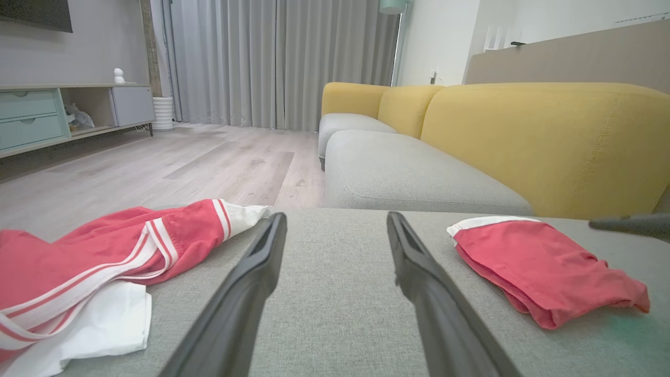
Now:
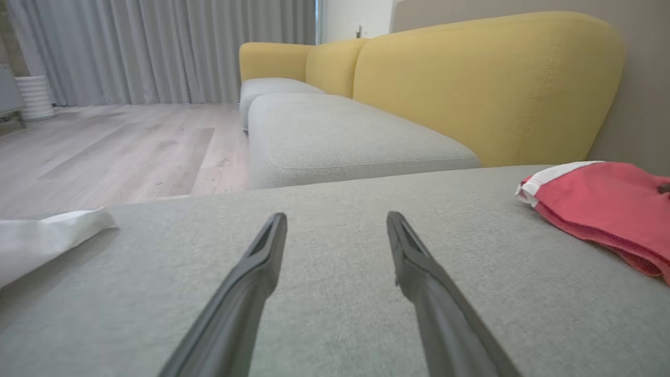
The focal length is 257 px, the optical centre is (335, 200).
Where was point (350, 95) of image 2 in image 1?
[418, 136]
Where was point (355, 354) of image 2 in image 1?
[403, 295]
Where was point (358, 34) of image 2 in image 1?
[432, 80]
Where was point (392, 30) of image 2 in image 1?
[466, 80]
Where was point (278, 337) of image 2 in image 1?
[364, 281]
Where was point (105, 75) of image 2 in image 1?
[214, 100]
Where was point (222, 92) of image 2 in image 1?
[302, 122]
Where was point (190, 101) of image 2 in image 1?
[276, 127]
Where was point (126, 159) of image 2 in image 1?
[226, 171]
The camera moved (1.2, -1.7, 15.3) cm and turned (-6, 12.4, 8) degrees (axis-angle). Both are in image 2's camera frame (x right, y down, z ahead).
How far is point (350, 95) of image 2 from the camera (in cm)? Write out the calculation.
In image 1: (418, 136)
Lens distortion: small
With the camera's turn undone = (418, 136) rotated by (6, -12.4, -8) degrees = (350, 103)
Disparity in y = 103 - 95 = 8 px, too small to triangulate
Depth by eye ≈ 155.3 cm
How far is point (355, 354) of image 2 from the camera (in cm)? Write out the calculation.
In image 1: (403, 295)
Lens distortion: small
With the camera's turn undone = (403, 295) rotated by (6, -12.4, -8) degrees = (355, 257)
Disparity in y = 257 - 354 = -97 px
Pixels from centre = 257 - 200 = 57 px
Depth = (focal length * move down - pixels from centre * move ahead) / disparity = (257 * (-1.7) - 57 * 15.3) / (-97) = (-436.9 - 872.1) / (-97) = -1309 / (-97) = 13.5 cm
